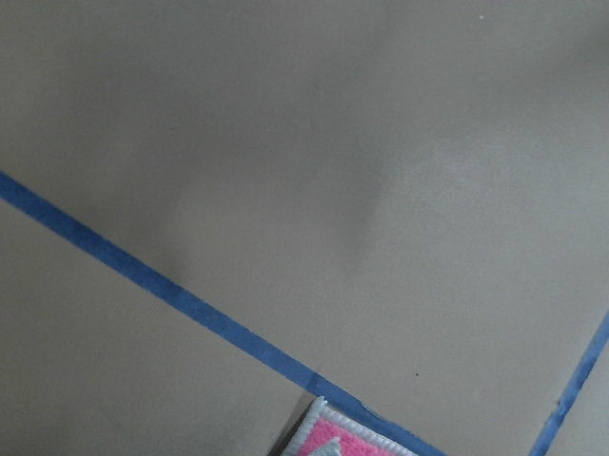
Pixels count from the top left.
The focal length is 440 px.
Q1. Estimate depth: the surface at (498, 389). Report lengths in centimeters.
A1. The camera is 24.9 cm from the surface at (498, 389).

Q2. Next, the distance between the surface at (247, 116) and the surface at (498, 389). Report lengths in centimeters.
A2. Around 20.3 cm.

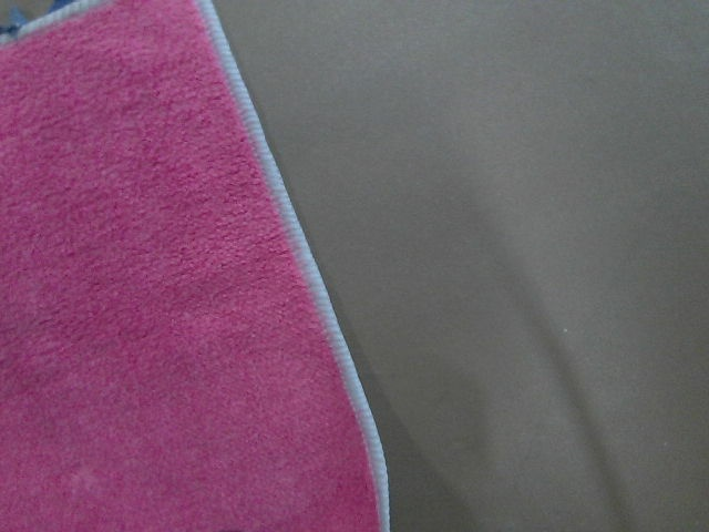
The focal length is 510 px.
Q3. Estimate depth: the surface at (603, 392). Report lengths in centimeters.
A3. The camera is 19.1 cm from the surface at (603, 392).

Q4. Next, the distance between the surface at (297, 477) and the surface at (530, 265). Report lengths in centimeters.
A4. Around 12.0 cm.

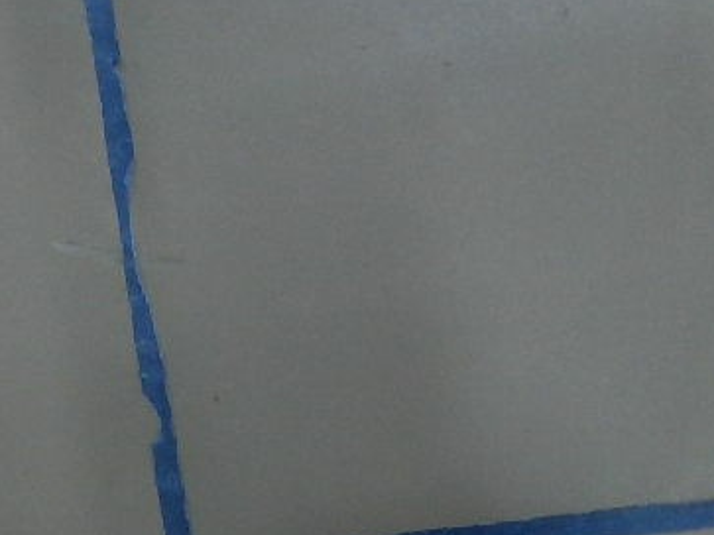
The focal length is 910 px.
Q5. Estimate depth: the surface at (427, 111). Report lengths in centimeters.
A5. The camera is 30.7 cm from the surface at (427, 111).

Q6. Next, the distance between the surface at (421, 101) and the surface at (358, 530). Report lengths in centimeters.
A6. Around 14.8 cm.

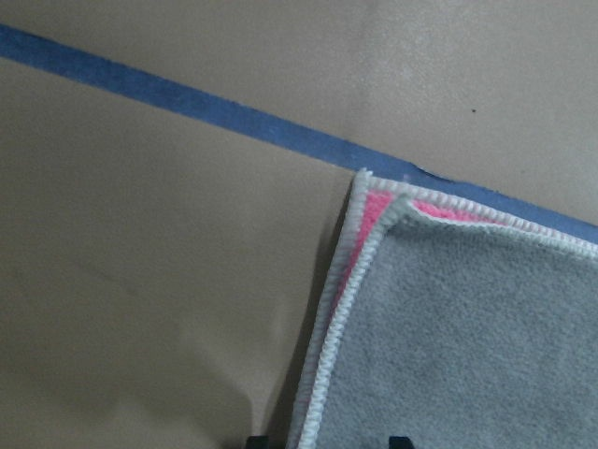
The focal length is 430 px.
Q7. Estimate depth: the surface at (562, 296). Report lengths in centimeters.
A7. The camera is 18.6 cm from the surface at (562, 296).

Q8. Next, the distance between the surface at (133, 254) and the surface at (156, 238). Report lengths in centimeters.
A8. Around 0.9 cm.

